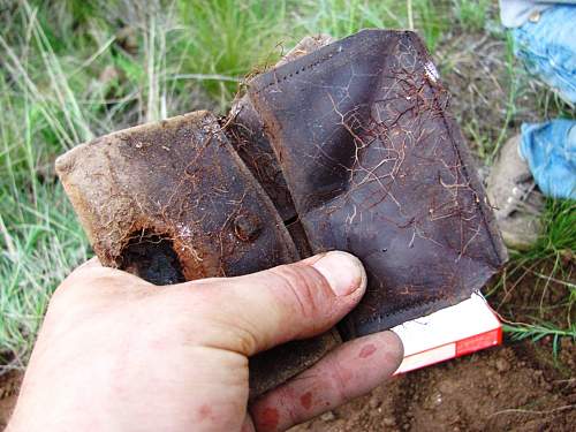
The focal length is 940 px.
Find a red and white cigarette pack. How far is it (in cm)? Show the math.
Position in the image: (448, 333)
Edges: (404, 349), (495, 317)
Span in pixels = sqrt((495 - 404)^2 + (349 - 317)^2) = 96 px
Actual span: about 4.4 cm
Depth = focal length * actual span / span in pixels = 940 * 4.4 / 96 = 43.1 cm
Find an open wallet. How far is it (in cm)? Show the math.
Position in the image: (302, 189)
Edges: (70, 196), (482, 186)
Span in pixels = sqrt((482 - 70)^2 + (196 - 186)^2) = 412 px
Actual span: about 15.9 cm
Depth = focal length * actual span / span in pixels = 940 * 15.9 / 412 = 36.3 cm
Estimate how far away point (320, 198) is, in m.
0.37
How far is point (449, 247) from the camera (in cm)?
34.9
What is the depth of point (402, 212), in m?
0.35
